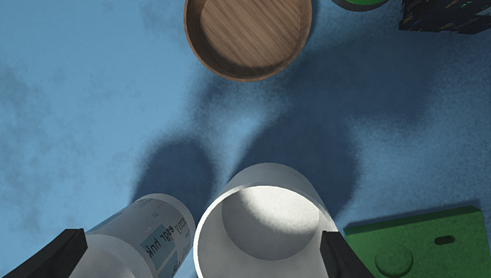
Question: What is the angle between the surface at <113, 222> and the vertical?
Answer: 0 degrees

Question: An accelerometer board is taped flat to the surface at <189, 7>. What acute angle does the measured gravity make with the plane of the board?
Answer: 7 degrees

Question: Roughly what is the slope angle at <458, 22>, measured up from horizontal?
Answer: 90 degrees

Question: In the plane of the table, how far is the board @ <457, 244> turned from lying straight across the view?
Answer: 13 degrees

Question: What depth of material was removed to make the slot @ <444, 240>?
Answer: 1 cm

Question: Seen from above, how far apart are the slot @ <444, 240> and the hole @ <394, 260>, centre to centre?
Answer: 4 cm

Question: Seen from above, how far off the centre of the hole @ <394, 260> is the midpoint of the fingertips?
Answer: 13 cm

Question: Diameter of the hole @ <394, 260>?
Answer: 3 cm

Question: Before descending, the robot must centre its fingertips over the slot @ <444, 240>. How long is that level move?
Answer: 16 cm

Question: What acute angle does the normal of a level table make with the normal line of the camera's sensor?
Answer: 8 degrees

